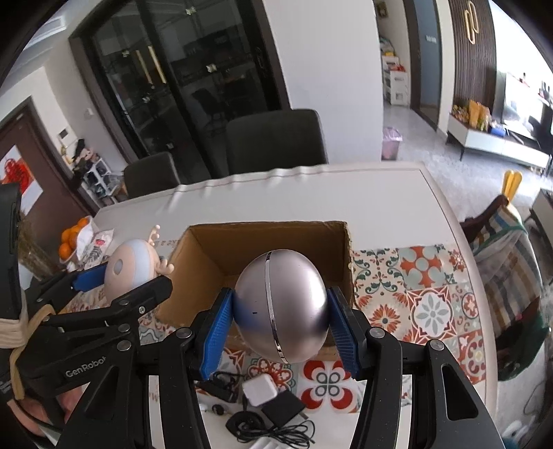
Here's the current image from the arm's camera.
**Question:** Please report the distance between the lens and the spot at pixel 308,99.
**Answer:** about 111.8cm

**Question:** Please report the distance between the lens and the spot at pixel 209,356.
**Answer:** about 6.7cm

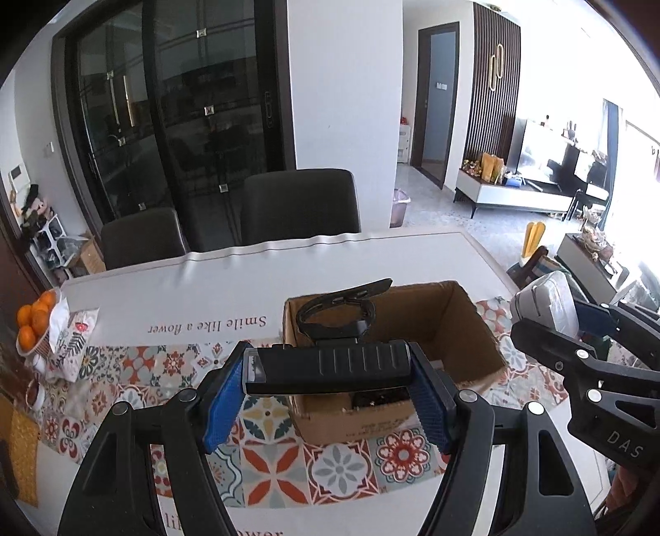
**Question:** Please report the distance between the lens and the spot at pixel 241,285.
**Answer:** about 54.4cm

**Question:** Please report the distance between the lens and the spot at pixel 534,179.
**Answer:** about 232.6cm

